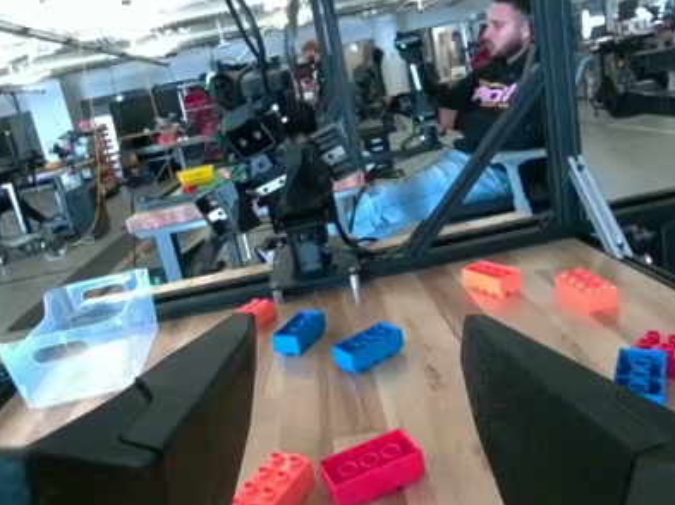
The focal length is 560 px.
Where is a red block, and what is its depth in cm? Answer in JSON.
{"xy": [377, 466], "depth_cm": 36.2}
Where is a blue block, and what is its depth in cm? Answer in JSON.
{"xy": [373, 344], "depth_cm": 53.3}
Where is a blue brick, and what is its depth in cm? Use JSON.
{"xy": [297, 335], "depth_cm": 58.6}
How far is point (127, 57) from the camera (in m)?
4.687
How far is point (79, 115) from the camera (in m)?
4.835
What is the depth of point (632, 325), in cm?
50.7
